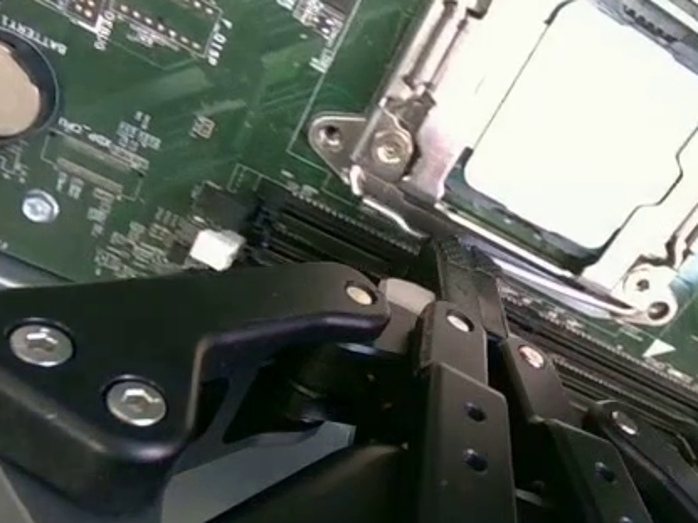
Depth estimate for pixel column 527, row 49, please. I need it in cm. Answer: 13.4 cm
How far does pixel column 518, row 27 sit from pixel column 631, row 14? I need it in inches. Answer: 0.9 in
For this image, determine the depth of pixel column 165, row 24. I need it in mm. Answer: 143 mm
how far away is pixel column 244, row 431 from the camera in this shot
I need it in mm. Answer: 102 mm
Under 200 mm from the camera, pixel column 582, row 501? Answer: yes
